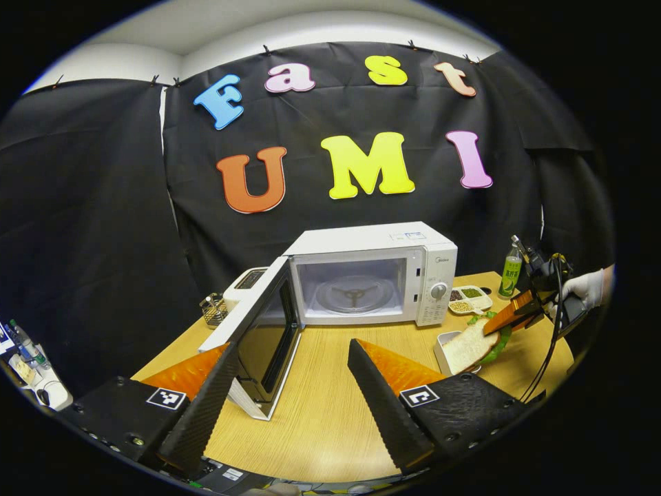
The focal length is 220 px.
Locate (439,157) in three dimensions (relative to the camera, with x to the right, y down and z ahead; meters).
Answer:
(0.461, -0.412, 0.751)

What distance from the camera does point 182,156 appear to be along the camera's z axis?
725mm

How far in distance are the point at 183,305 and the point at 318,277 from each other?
0.62m

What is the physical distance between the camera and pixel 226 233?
0.82 m

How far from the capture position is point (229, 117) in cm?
71.6

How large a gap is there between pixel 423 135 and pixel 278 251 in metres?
0.82

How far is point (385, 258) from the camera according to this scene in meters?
0.46

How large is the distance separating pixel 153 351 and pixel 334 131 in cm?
127.9

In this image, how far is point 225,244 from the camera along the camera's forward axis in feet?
2.72

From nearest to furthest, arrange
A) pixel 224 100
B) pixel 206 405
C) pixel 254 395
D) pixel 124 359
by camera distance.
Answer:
pixel 206 405 → pixel 254 395 → pixel 124 359 → pixel 224 100

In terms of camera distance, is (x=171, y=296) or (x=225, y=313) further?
(x=171, y=296)

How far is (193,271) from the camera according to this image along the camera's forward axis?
0.83 meters

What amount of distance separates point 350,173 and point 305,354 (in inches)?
27.77

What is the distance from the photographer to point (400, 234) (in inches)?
21.55

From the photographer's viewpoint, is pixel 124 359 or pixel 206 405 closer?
pixel 206 405

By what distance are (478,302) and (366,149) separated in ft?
2.35

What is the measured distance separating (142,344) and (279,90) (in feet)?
4.42

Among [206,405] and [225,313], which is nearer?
[206,405]

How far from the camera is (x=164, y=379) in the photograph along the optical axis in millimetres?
68

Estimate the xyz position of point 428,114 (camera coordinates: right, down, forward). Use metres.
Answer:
(0.450, -0.636, 0.710)

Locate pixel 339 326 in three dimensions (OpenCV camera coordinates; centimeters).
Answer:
(3.0, 23.4, 55.0)

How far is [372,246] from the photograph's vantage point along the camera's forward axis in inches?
18.53

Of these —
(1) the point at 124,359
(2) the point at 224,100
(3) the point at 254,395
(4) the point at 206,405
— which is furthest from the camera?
(2) the point at 224,100
